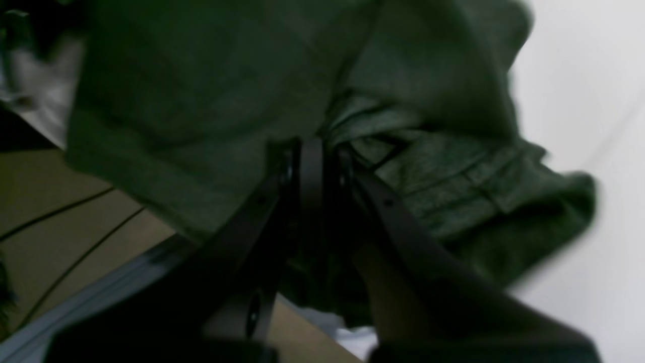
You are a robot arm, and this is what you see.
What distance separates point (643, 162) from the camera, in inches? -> The camera is 6.8 in from point (643, 162).
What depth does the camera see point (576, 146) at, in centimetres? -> 17.5 cm from the camera.
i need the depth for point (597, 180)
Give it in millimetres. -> 178 mm, roughly.
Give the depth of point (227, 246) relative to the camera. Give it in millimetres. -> 65 mm from the camera.
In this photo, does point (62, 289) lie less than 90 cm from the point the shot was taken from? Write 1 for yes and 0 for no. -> 0
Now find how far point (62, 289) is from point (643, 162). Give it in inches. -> Roughly 74.3 in.
